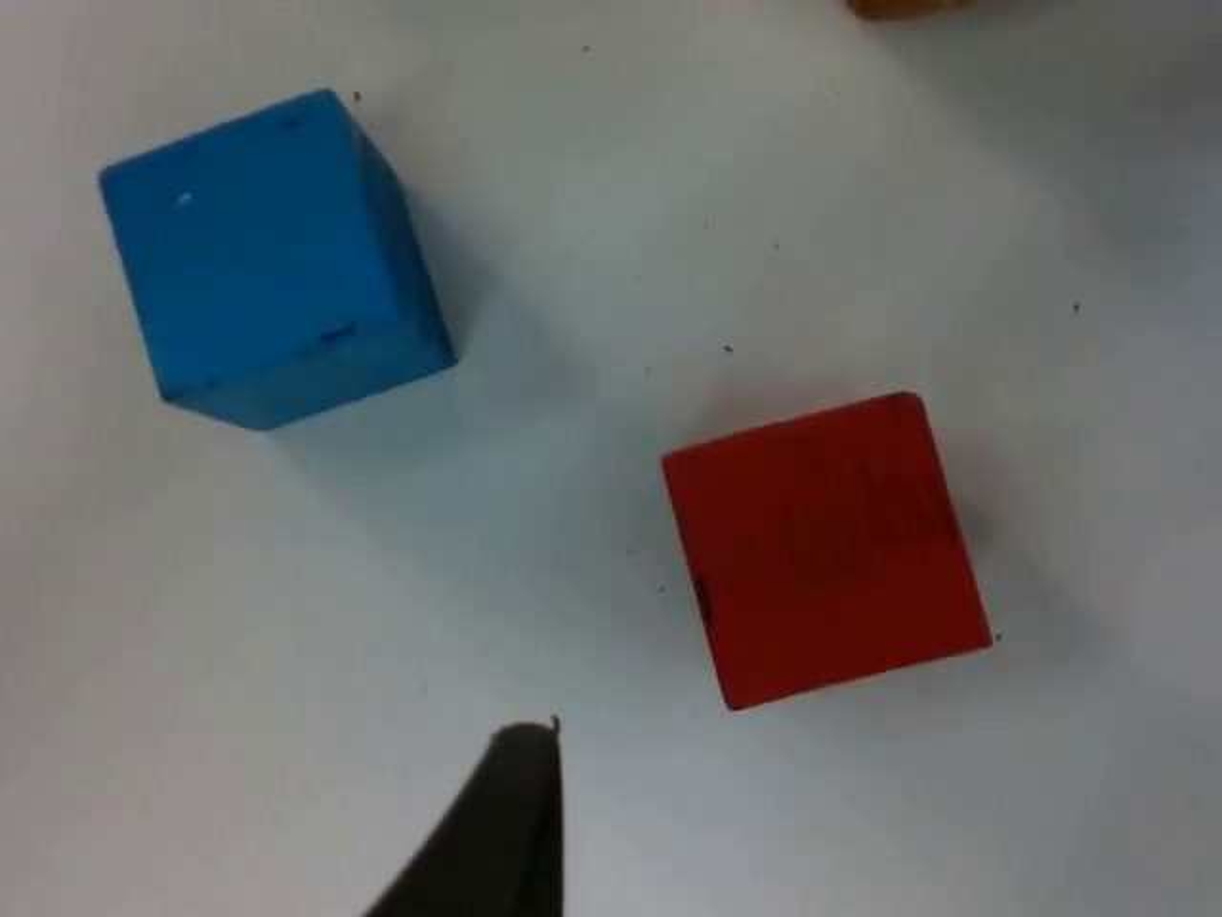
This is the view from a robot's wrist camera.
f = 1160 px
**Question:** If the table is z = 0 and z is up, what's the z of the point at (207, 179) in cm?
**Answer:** 4.8 cm

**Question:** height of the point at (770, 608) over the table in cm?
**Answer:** 4.9 cm

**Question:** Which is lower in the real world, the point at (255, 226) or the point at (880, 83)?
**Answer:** the point at (880, 83)

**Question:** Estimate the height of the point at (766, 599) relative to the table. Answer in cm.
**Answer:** 4.9 cm

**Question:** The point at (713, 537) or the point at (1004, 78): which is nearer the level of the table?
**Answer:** the point at (1004, 78)

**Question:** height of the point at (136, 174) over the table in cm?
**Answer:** 4.7 cm

